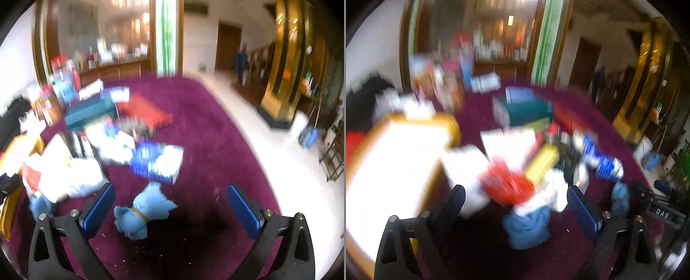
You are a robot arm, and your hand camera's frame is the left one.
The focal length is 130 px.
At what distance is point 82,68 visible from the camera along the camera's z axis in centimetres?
94.9

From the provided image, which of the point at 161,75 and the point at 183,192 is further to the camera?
the point at 161,75

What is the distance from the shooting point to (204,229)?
145 millimetres

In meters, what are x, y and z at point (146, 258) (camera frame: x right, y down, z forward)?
(-0.031, 0.138, 0.116)

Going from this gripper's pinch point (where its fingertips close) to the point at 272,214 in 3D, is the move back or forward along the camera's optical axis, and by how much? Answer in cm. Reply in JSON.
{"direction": "back", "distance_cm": 7.1}

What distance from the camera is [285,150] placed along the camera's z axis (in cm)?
123.8

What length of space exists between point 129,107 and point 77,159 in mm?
217

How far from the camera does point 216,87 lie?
259.2cm

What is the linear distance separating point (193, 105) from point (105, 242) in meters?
0.391

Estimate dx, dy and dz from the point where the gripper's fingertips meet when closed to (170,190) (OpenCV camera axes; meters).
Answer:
(-0.003, 0.032, 0.061)

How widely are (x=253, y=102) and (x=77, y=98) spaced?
8.400ft

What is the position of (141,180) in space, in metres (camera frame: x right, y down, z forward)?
(-0.049, 0.056, 0.204)

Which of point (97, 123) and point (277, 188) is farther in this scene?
point (277, 188)

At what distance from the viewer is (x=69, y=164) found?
0.164 m

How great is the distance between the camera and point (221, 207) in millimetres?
166

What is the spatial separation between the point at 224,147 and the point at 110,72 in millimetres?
1233

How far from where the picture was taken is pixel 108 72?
1.014m

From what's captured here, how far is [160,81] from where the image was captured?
0.560m

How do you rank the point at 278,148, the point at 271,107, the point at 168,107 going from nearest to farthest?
the point at 168,107 < the point at 278,148 < the point at 271,107

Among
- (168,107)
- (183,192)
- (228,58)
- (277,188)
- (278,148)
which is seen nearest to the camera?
(183,192)

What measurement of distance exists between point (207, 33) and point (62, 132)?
465.7 cm

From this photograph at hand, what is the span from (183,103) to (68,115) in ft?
1.112

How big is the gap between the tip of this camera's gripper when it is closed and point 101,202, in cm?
7.2

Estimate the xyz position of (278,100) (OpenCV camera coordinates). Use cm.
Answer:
(156.1, -66.0, 137.9)

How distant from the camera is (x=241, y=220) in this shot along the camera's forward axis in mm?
77

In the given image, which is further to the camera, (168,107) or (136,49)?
(136,49)

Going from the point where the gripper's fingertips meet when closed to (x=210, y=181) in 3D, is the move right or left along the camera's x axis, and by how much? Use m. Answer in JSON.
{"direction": "right", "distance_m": 0.061}
